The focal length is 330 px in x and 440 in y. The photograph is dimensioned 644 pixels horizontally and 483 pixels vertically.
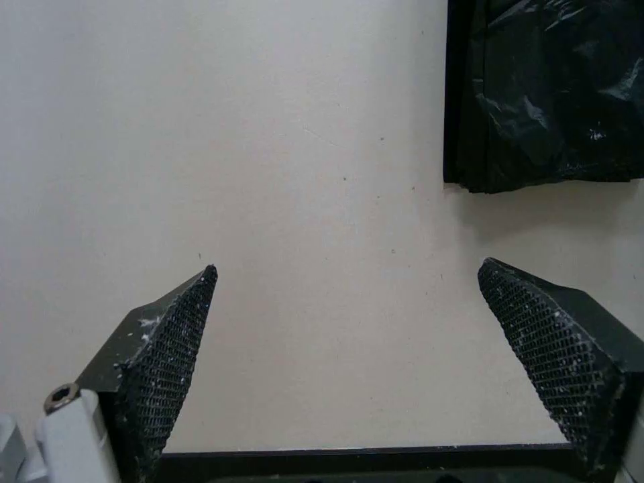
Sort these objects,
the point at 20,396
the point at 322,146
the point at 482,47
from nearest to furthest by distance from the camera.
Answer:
1. the point at 482,47
2. the point at 322,146
3. the point at 20,396

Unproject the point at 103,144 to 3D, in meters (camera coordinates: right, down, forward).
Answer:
(-0.375, -0.129, 0.555)

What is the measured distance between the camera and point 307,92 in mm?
507

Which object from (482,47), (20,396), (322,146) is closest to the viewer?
(482,47)

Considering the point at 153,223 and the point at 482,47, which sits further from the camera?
the point at 153,223

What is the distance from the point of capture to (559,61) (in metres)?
0.405

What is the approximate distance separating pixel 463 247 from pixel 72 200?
2.221 ft

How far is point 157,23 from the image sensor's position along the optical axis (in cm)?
51.7

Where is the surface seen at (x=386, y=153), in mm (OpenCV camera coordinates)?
(99, -107, 509)

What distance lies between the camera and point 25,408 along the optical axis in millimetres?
659

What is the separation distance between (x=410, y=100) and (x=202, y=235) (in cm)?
37.9

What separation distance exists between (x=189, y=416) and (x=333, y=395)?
0.914 feet

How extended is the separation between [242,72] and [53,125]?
0.349 meters

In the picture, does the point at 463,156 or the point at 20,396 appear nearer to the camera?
the point at 463,156

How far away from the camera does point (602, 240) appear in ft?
1.621

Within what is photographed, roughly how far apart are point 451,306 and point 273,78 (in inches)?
15.61

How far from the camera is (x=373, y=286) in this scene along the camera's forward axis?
545mm

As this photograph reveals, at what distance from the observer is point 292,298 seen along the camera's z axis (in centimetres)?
56.2

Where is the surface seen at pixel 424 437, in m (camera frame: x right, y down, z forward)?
(0.182, 0.256, 0.577)

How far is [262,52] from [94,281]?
43.5cm

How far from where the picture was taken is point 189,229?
22.11 inches

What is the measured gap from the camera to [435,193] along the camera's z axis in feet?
1.674

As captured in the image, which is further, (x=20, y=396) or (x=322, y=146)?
(x=20, y=396)
